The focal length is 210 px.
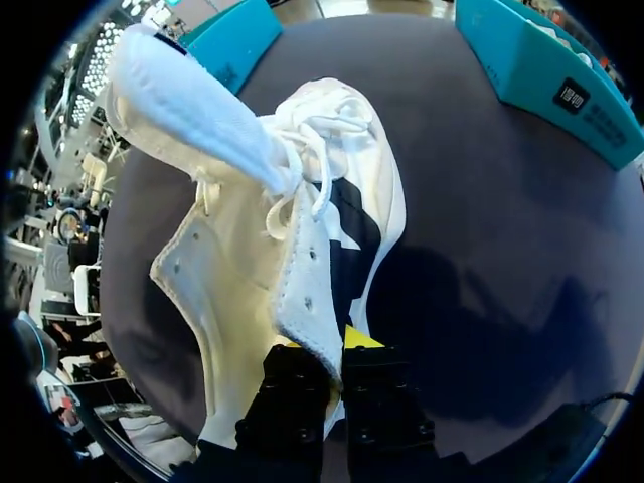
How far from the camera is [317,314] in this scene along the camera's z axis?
3.21 inches

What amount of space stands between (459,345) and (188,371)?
13.45 inches

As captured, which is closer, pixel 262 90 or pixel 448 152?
pixel 448 152

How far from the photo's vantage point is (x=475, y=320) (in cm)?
14.9

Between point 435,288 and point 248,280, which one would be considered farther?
point 435,288

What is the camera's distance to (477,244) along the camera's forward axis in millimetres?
159

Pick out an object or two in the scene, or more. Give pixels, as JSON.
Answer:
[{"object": "tongue", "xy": [190, 112]}, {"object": "shoe", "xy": [261, 262]}]

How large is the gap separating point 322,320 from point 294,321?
0.050 feet

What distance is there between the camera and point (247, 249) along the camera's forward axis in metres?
0.126

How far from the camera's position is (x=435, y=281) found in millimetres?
164

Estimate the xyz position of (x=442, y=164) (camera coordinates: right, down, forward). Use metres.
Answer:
(0.102, -0.080, 0.176)

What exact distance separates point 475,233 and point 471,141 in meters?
0.103

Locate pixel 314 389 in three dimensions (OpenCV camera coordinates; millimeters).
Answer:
(-8, 51, 64)

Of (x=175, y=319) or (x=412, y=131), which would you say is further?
(x=175, y=319)

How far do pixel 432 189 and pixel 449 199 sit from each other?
0.018 meters

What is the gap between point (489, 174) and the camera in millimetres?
163

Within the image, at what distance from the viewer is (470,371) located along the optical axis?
14.1 centimetres

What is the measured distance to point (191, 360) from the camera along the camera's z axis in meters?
0.212
